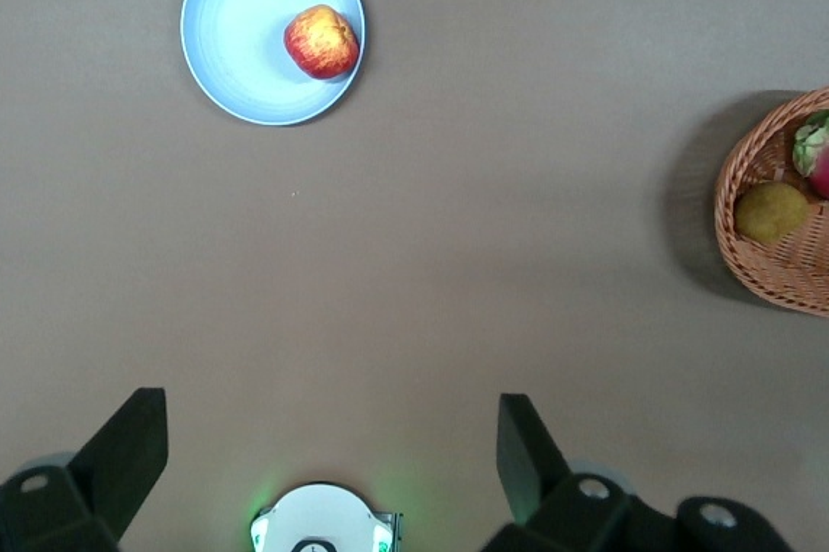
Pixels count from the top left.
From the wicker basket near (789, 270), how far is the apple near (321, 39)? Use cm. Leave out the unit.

58.5

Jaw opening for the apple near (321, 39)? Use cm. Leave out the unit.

6.5

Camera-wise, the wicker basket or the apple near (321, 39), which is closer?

apple

